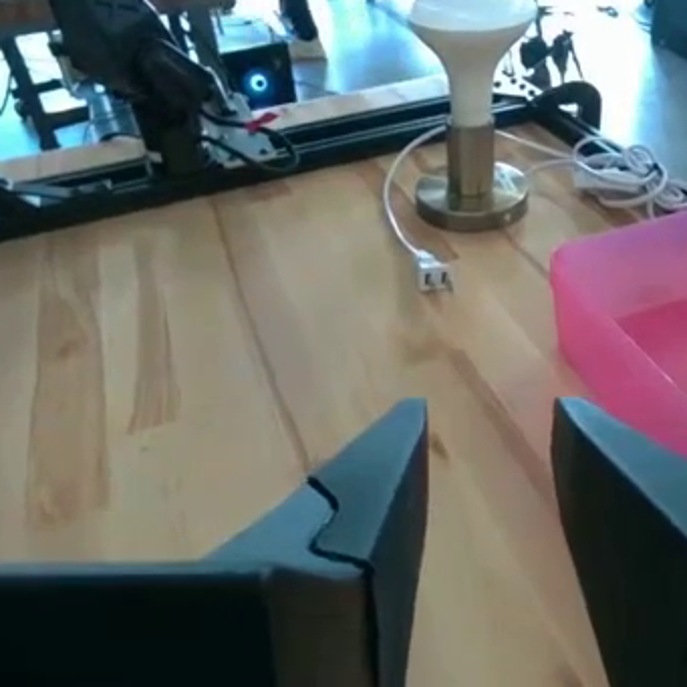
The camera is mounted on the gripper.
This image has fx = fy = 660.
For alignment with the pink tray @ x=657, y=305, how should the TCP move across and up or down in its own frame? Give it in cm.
right by 13.7 cm, down by 9.4 cm
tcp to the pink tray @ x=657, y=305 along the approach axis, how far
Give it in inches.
12.9 in
